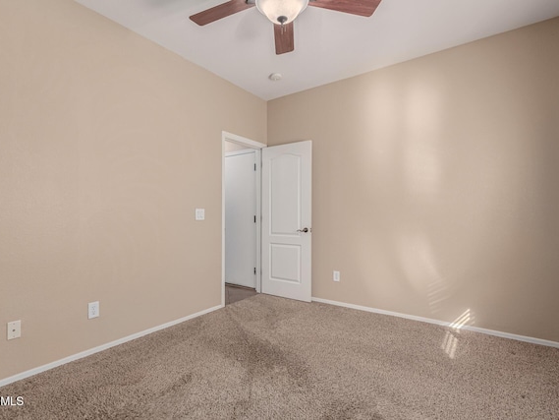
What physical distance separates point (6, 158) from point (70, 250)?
733 millimetres

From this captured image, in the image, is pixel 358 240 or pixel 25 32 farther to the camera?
pixel 358 240

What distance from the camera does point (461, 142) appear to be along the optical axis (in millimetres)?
2987

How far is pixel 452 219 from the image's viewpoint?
3035mm

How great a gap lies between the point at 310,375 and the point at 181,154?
7.62 ft

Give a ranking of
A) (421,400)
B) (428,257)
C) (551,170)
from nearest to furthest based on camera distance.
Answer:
(421,400)
(551,170)
(428,257)

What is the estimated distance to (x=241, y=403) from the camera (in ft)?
5.79

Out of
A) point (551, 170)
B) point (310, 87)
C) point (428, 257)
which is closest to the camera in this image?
point (551, 170)

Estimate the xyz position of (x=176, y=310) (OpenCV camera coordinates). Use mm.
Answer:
(-1044, 1010, 3048)

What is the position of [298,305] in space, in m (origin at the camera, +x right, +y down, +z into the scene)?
(0.22, 1.15, 3.70)

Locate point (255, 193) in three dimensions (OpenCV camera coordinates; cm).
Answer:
(-34, -24, 435)

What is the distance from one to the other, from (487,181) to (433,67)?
125 centimetres

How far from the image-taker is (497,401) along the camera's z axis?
1.85 m

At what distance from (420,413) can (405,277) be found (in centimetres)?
171

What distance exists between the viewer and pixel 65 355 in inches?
86.6

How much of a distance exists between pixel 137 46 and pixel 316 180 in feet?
7.81

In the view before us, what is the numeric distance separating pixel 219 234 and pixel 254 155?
1366 mm

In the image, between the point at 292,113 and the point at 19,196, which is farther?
the point at 292,113

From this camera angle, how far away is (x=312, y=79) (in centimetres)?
368

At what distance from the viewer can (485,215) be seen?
113 inches

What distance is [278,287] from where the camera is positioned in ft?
13.4

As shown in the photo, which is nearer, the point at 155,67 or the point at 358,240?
the point at 155,67

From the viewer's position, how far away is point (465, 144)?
2.97 meters
